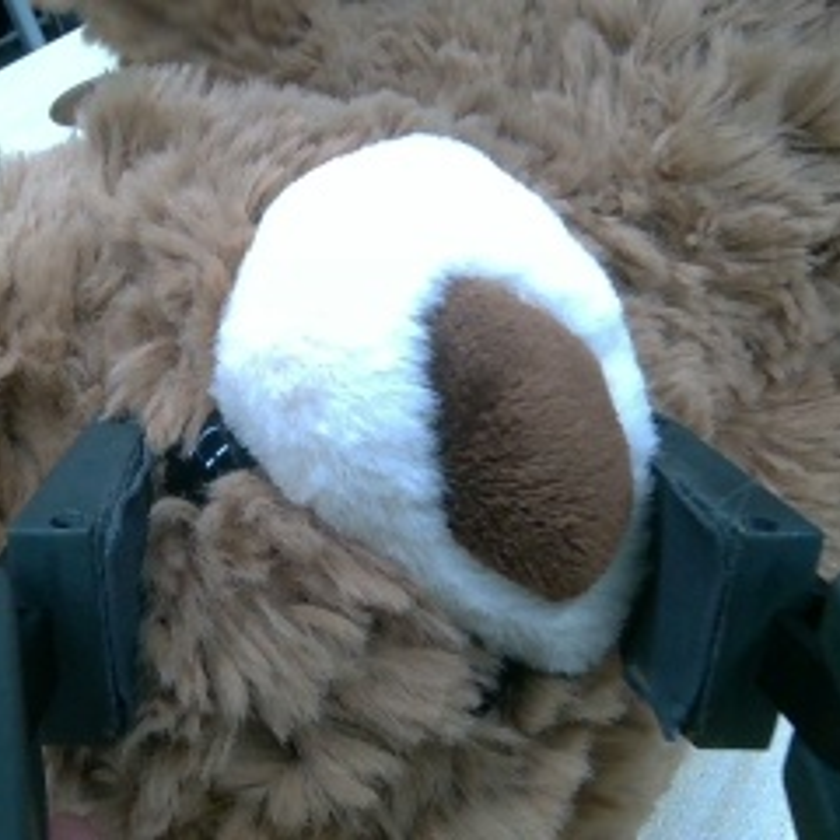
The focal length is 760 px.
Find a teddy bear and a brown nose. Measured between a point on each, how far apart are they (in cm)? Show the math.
Teddy bear: at (414, 236), depth ≈ 8.5 cm
Brown nose: at (533, 446), depth ≈ 7.8 cm
Offset across the image ≈ 2.6 cm
Depth offset = 8.5 - 7.8 = 0.7 cm
Total distance = √(offset across the image² + depth offset²) = √(2.6² + 0.7²) = 2.7 cm
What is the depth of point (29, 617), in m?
0.07
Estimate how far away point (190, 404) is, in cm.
9.2
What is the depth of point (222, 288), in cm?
9.4
